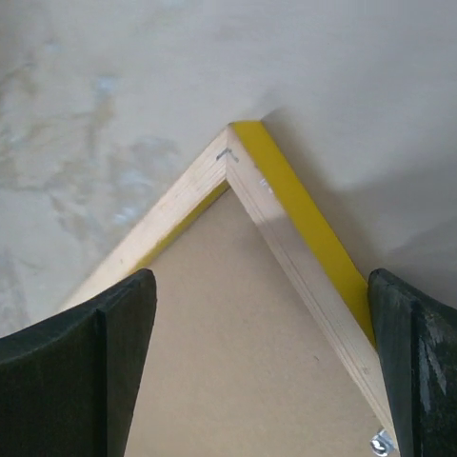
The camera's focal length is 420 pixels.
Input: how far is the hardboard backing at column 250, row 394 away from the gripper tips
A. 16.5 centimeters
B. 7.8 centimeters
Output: B
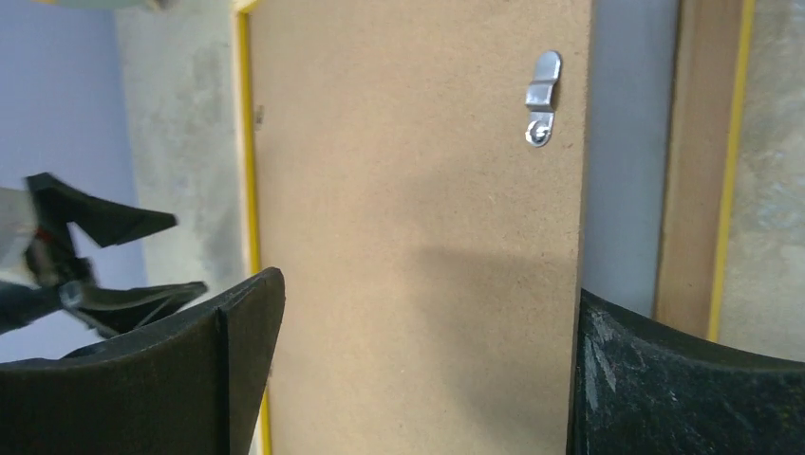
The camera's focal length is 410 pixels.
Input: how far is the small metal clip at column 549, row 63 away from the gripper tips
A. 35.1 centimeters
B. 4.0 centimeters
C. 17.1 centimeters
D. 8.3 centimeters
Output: D
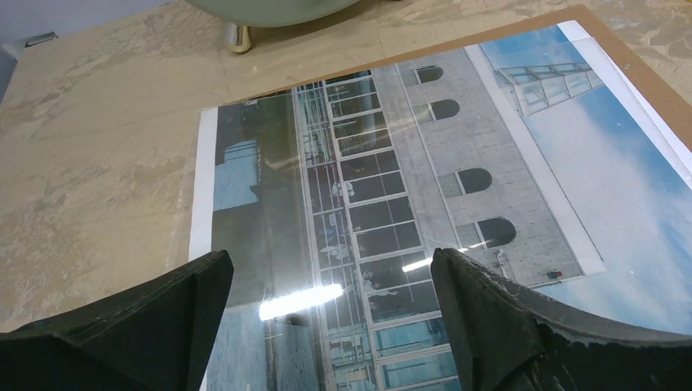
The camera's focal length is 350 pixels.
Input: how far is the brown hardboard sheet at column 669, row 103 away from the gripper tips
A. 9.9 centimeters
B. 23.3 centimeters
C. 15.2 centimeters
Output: B
